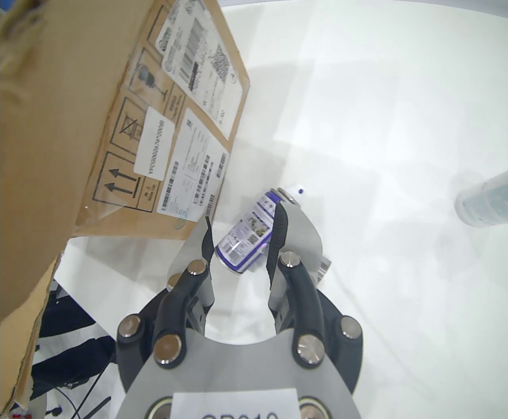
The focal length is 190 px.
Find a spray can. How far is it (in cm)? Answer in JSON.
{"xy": [242, 246], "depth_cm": 19.4}
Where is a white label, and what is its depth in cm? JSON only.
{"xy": [154, 147], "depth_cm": 15.2}
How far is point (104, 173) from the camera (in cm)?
12.0
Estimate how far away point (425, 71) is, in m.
0.199
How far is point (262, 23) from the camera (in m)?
0.286
